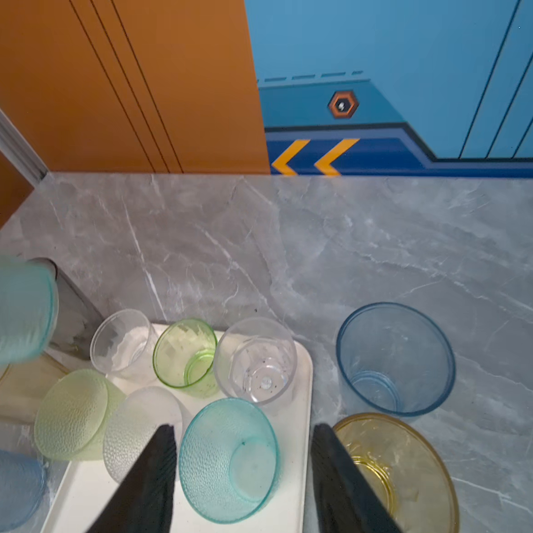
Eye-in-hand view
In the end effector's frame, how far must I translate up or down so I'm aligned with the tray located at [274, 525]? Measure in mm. down 259
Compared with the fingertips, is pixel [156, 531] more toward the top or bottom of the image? bottom
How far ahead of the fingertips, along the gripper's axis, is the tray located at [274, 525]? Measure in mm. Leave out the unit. 98
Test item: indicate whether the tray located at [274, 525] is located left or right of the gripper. right
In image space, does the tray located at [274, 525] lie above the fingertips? no
